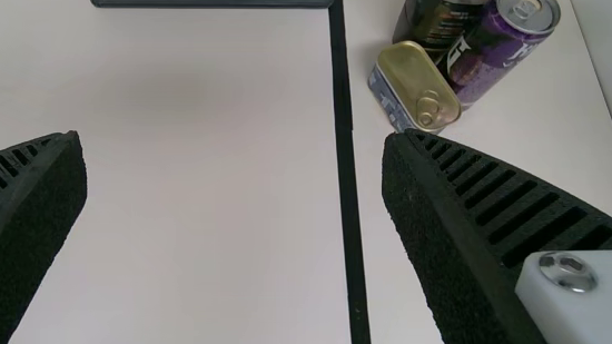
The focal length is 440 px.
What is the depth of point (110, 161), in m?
0.443
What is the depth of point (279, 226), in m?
0.424
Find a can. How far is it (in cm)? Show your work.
Position in the image: (406, 84)
Edges: (384, 109), (439, 71)
Size in the image = sqrt((439 - 384)**2 + (109 - 71)**2) = 67 px
Actual size ~ 6.7 cm
Distance from the camera = focal length * actual size / size in the image = 440 * 6.7 / 67 = 44.0 cm
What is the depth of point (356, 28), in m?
0.528
